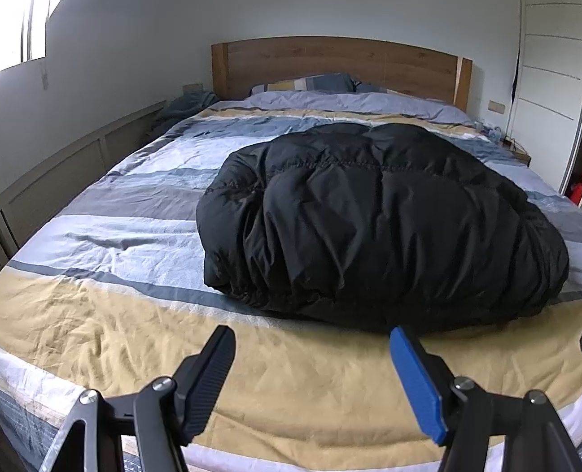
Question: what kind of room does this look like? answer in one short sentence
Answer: it looks like a bedroom.

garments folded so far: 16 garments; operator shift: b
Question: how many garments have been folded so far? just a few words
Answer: 16 garments

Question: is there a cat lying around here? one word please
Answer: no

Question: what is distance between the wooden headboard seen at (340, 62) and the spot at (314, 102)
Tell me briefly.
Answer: They're about 47 cm apart.

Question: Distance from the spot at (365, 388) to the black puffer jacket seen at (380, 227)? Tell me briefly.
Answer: My estimate is 17 cm.

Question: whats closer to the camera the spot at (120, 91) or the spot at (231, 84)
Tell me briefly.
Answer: The spot at (120, 91) is nearer the lens.

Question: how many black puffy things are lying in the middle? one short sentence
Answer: there is one black puffy thing in the middle.

